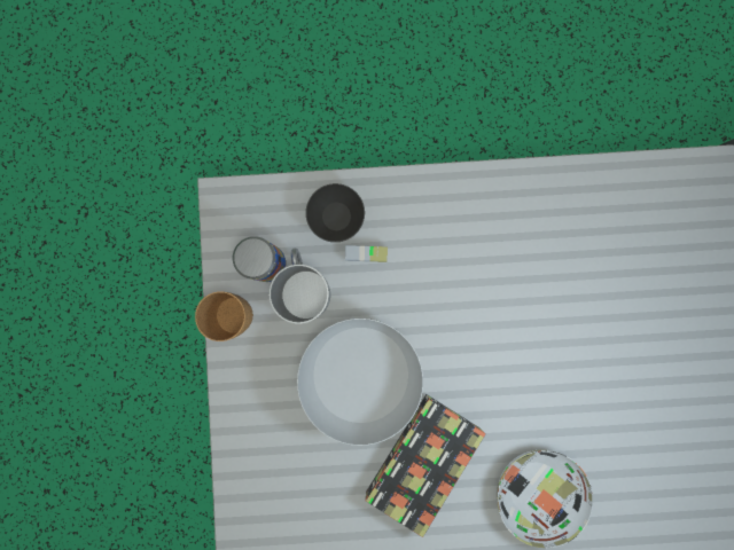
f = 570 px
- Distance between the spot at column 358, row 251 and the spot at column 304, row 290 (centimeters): 11.5
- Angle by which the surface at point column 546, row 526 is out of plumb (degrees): 45
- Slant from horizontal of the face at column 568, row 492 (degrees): 39
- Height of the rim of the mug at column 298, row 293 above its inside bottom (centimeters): 10.5
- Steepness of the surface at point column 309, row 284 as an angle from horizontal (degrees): 0
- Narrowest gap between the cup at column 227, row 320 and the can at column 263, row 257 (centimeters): 3.4
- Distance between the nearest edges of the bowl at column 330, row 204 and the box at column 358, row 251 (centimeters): 1.0
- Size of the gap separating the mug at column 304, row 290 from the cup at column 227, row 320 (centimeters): 4.4
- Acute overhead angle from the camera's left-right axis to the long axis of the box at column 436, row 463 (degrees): 58
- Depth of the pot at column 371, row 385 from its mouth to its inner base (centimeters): 8.3
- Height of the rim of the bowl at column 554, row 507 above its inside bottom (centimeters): 5.0
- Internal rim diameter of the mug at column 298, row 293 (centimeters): 8.7
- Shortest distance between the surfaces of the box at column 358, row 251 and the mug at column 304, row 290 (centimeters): 4.6
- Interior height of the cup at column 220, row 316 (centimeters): 9.5
